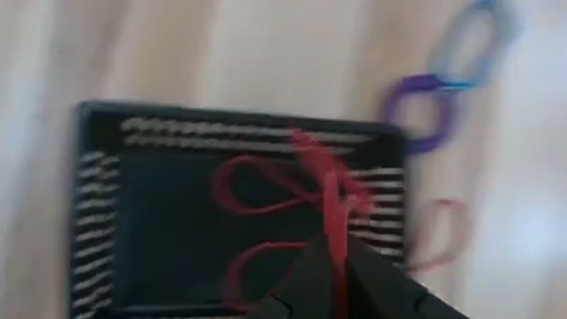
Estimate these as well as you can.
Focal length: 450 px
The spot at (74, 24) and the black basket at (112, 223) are 4.1 inches apart.
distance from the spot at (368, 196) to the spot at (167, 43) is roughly 5.3 inches
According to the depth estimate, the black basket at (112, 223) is 8.9 inches from the camera.
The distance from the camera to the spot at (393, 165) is 8.9 inches.
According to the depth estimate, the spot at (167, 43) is 9.7 inches from the camera.
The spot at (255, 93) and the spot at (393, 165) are 3.5 inches apart.
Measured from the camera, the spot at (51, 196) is 8.9 inches away.
